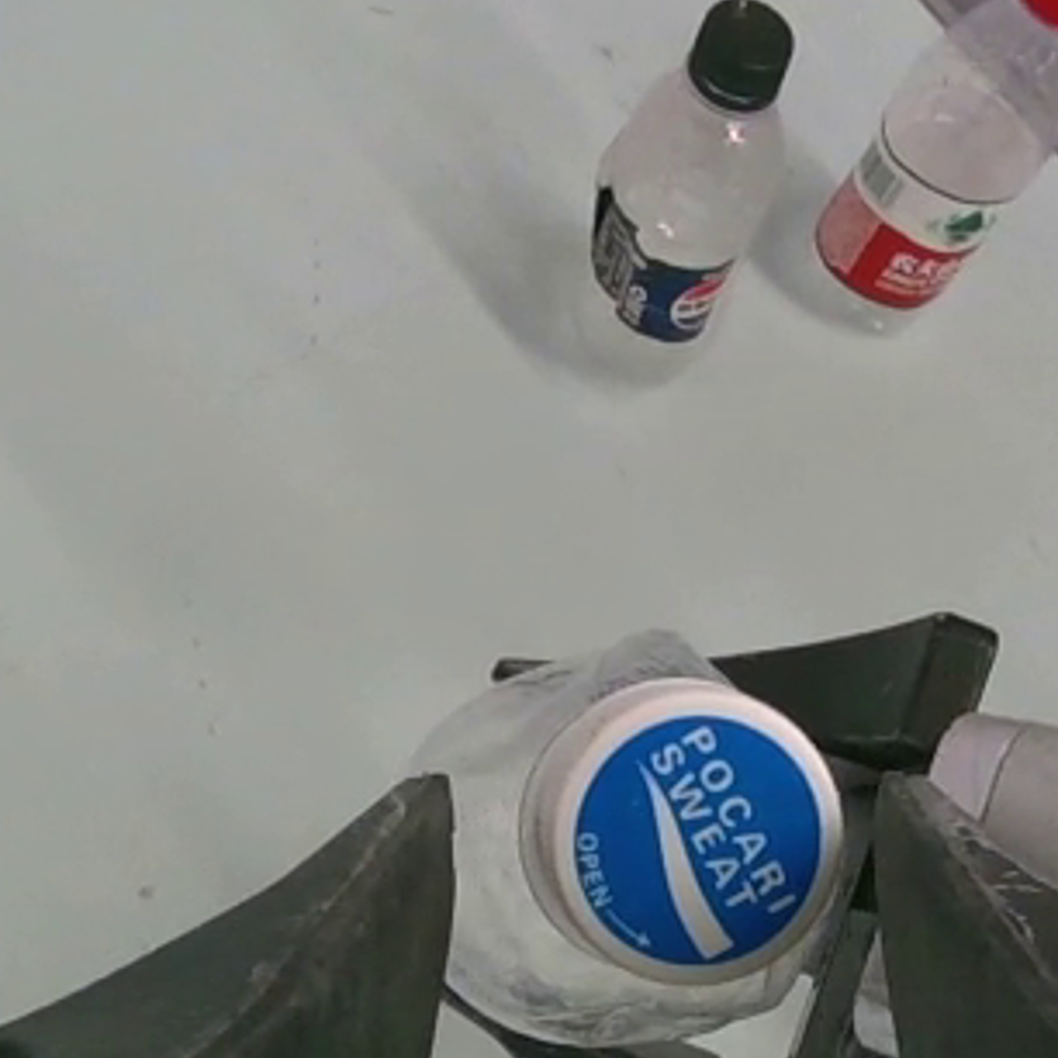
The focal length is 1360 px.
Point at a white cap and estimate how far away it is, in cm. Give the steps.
Position in the image: (679, 803)
Opposite edges: (573, 722), (793, 942)
Span in the image = sqrt((793 - 573)**2 + (942 - 722)**2) = 311 px
True span ~ 3.5 cm
Depth = focal length * true span / span in the image = 1360 * 3.5 / 311 = 15.3 cm
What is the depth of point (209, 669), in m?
0.454
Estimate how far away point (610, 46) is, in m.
0.606
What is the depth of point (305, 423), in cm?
49.7
